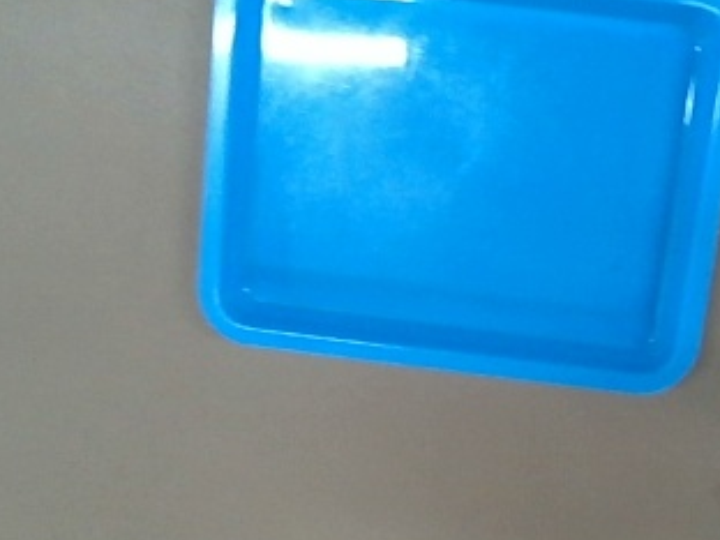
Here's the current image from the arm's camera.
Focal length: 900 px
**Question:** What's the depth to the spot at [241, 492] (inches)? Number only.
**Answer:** 26.2

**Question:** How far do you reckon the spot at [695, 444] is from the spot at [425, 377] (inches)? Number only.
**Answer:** 7.7

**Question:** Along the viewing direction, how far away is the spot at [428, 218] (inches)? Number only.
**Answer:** 23.9

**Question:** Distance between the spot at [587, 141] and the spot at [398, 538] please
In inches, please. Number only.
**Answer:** 12.4

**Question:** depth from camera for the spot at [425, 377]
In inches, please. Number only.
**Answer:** 24.7

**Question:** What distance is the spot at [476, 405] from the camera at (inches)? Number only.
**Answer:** 24.6

